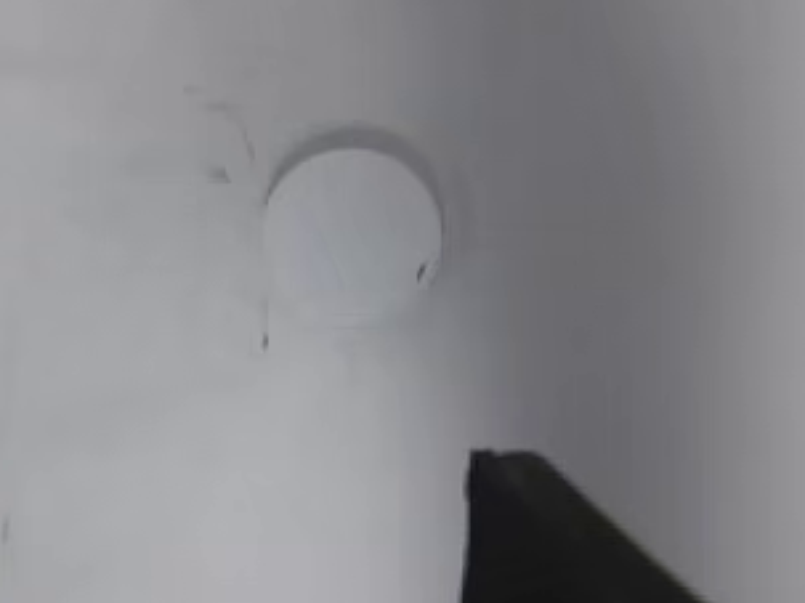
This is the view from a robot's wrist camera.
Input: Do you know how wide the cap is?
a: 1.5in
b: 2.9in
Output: a
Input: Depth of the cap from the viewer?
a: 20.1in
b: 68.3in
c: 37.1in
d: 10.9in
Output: d
